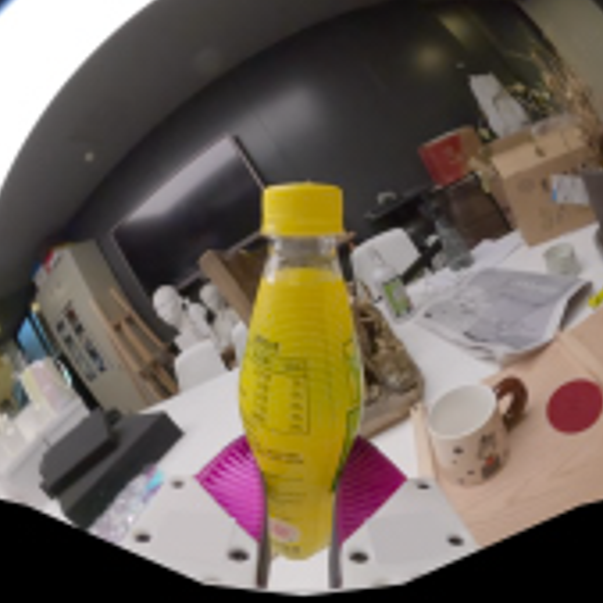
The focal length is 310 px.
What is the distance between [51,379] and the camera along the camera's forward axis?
1.338 m

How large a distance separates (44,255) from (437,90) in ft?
14.220

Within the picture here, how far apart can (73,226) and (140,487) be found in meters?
3.230

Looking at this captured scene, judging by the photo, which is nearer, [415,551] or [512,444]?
[415,551]

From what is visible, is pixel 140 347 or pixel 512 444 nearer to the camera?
pixel 512 444

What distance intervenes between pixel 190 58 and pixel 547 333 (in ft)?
8.526

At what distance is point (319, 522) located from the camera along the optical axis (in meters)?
0.116

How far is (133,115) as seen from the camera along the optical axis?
6.359 ft

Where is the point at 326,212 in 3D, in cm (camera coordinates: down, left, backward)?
(-2.8, -0.8, -9.5)

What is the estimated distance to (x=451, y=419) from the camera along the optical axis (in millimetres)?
329

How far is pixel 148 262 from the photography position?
8.519 ft

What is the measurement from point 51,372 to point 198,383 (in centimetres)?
98.6

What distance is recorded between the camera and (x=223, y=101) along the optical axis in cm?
220.2

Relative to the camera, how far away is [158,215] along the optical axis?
2.464 metres

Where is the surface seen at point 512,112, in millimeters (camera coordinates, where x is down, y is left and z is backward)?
(-1388, -1508, -1515)

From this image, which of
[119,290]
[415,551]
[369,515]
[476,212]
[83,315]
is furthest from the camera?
[119,290]

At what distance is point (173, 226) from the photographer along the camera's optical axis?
97.51 inches

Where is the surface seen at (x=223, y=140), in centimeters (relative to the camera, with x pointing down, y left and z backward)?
(-130.1, 63.2, -222.9)

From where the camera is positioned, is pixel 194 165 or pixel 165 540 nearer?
pixel 165 540

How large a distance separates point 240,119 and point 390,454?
260.5 cm

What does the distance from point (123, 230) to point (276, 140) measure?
1.621 metres

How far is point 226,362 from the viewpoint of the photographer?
226.0 cm

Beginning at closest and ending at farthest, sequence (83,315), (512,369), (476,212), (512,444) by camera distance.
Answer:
(512,444) → (512,369) → (476,212) → (83,315)
